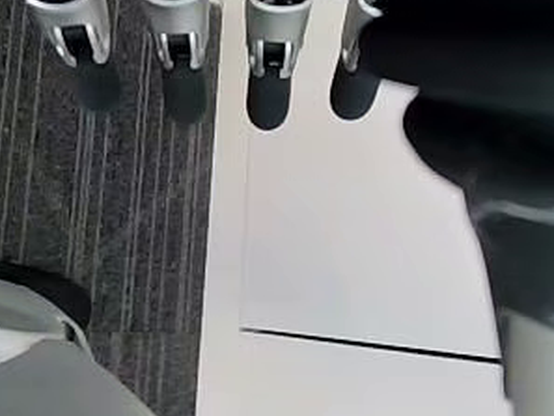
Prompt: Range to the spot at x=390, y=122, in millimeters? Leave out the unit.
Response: 428

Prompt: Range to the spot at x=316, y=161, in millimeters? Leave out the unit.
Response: 513

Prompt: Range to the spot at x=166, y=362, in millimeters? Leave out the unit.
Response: 661

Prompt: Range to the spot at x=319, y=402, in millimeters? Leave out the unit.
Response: 457

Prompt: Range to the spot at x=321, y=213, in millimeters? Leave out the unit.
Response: 492

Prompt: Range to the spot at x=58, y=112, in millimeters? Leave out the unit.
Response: 634

